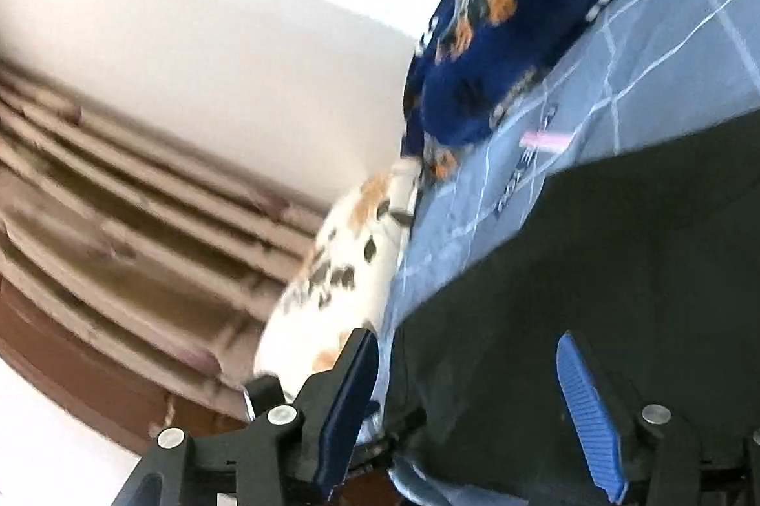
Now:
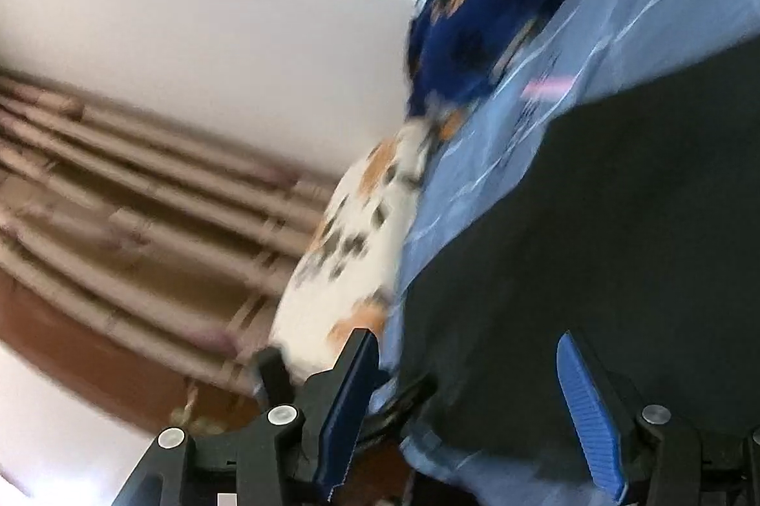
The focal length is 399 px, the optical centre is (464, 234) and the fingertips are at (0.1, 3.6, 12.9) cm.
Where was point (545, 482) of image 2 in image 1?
out of view
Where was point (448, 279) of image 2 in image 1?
[440, 318]
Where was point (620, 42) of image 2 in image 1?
[620, 102]
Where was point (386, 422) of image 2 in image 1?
[375, 451]
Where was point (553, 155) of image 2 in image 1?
[552, 207]
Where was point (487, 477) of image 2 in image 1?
out of view
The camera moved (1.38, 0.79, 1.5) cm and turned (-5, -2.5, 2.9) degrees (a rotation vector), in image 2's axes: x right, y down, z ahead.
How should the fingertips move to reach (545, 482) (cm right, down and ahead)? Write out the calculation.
Match in image 1: out of view, so can't triangulate
Depth by eye ≈ 18.3 cm
Right of the camera ≈ 4.4 cm
Down from the camera ≈ 13.6 cm
From the fingertips = (right, down, depth) − fingertips = (4.4, 13.6, 18.3) − (0.1, 3.6, 12.9) = (4.3, 10.0, 5.4) cm
If I closed now, would that point be between the fingertips? no
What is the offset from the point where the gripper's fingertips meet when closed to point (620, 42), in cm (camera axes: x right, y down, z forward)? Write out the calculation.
Match in image 1: (620, 102)
Lens distortion: too large to triangulate
Depth by eye ≈ 26.6 cm
Right of the camera ≈ 12.1 cm
Down from the camera ≈ -14.9 cm
From the fingertips = (right, down, depth) − fingertips = (12.1, -14.9, 26.6) − (0.1, 3.6, 12.9) = (12.0, -18.5, 13.7) cm
If I closed now, would that point be between the fingertips? no
